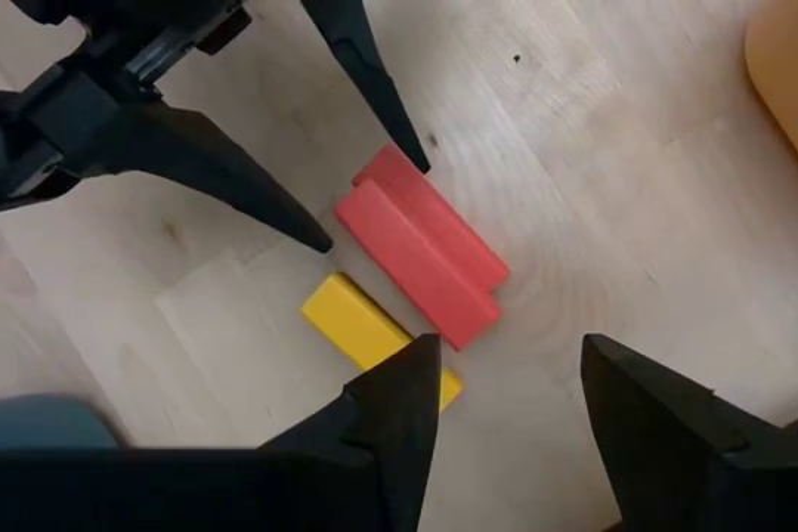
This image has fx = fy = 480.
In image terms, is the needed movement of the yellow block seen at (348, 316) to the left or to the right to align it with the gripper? Right
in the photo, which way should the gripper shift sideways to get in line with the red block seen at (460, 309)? Left
